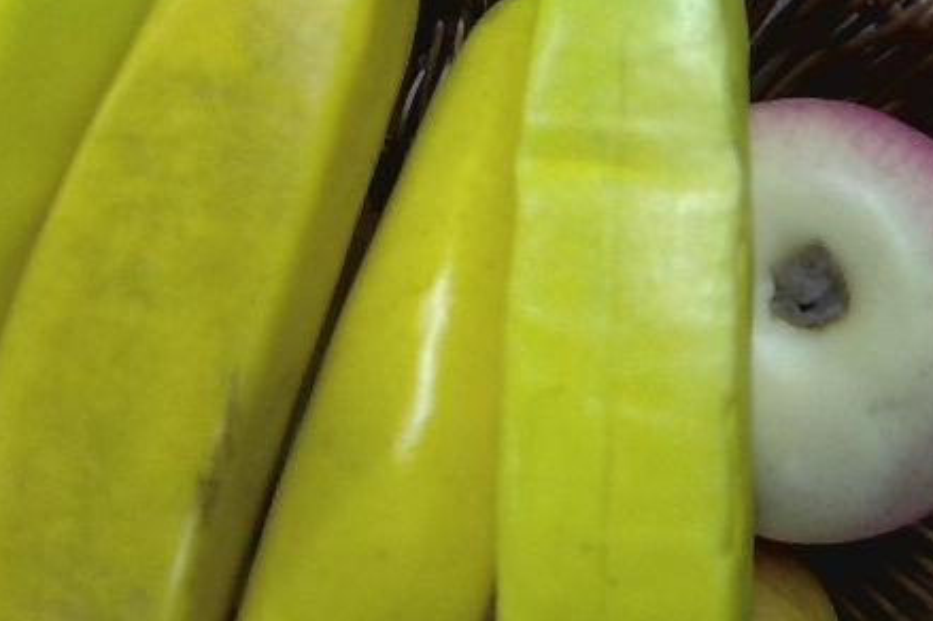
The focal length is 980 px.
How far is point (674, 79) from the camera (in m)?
0.127
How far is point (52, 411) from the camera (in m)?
0.135
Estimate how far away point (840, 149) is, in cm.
16.0
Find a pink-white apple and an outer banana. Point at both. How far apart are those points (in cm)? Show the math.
Pink-white apple: pixel (891, 279), depth ≈ 15.3 cm
Outer banana: pixel (177, 283), depth ≈ 13.4 cm
Offset across the image ≈ 10.3 cm
Depth offset = 15.3 − 13.4 = 1.9 cm
Distance = √(offset across the image² + depth offset²) = √(10.3² + 1.9²) = 10.5 cm
